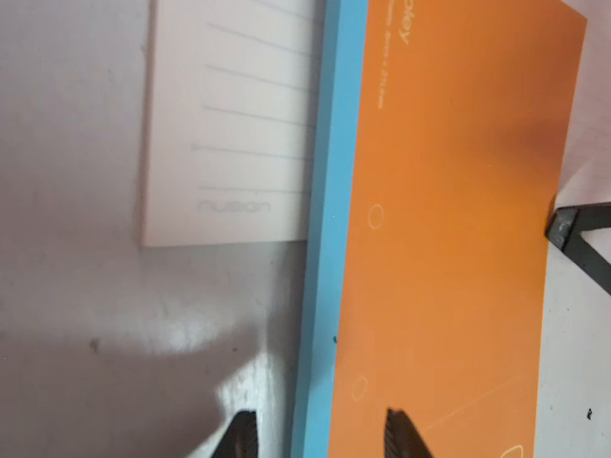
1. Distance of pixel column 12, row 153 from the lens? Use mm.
That's 69 mm.
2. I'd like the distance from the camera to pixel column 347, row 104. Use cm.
Somewhere near 10.5 cm.
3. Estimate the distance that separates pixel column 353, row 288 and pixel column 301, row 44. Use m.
About 0.063 m.
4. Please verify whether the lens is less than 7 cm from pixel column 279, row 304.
No.
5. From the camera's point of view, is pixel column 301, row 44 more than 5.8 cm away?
Yes.
